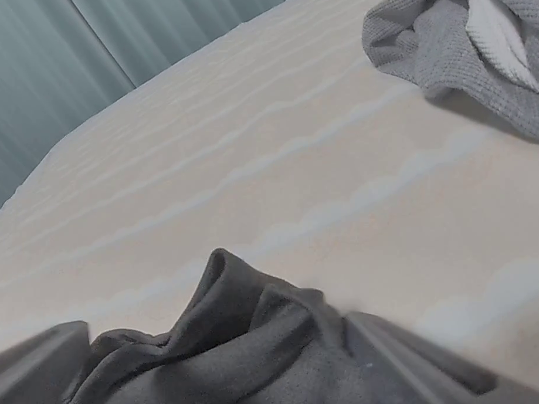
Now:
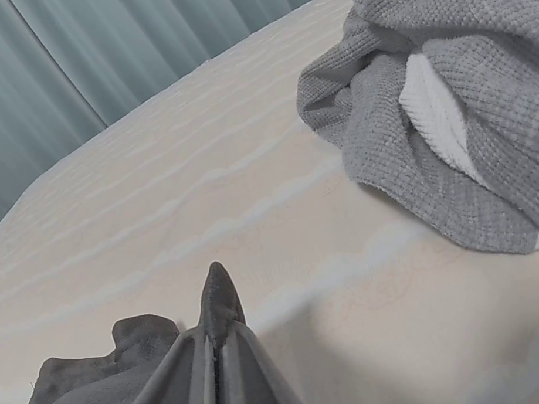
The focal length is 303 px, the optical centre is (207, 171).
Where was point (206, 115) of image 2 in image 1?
[254, 64]
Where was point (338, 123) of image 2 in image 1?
[400, 60]
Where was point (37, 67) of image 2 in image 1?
[66, 27]
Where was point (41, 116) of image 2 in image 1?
[68, 76]
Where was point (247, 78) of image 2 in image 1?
[293, 32]
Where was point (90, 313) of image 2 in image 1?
[157, 230]
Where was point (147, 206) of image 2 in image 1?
[206, 138]
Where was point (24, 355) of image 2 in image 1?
[79, 277]
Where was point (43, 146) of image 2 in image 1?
[69, 107]
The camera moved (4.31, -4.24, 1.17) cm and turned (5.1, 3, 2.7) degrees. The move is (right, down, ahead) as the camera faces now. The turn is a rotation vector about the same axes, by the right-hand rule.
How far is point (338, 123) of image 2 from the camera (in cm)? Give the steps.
Same point in image 1: (400, 60)
Lens distortion: too large to triangulate
Depth by eye ≈ 21.8 cm
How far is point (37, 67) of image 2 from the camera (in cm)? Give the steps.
Same point in image 1: (66, 27)
Lens distortion: too large to triangulate
Depth by eye ≈ 126.6 cm
